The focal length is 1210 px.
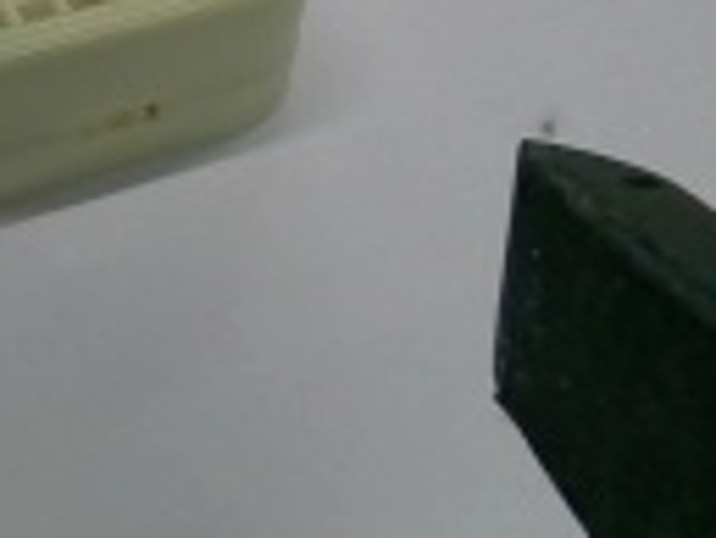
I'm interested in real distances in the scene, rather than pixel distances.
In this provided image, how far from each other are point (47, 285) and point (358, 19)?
0.088 metres

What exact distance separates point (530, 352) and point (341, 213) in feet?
0.338

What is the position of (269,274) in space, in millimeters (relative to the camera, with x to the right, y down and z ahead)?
(-14, 1, 193)

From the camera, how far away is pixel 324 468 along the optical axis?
6.94 inches

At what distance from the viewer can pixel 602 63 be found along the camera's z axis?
0.805 ft

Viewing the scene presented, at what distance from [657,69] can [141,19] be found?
11.4cm

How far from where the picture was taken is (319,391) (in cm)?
18.4

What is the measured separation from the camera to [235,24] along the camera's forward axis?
0.188 meters

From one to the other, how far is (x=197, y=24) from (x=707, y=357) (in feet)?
0.383

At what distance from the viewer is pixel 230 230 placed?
19.6 centimetres

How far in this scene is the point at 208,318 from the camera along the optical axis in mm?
185

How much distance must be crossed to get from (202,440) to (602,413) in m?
0.088

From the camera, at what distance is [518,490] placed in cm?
18.4

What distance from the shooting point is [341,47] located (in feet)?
0.751

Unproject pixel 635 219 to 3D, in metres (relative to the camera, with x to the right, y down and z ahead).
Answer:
(0.019, -0.004, 0.095)

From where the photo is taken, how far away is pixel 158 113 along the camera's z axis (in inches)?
7.55

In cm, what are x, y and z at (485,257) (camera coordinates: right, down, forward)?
(1.9, -0.2, 20.8)

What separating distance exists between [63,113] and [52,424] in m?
0.047
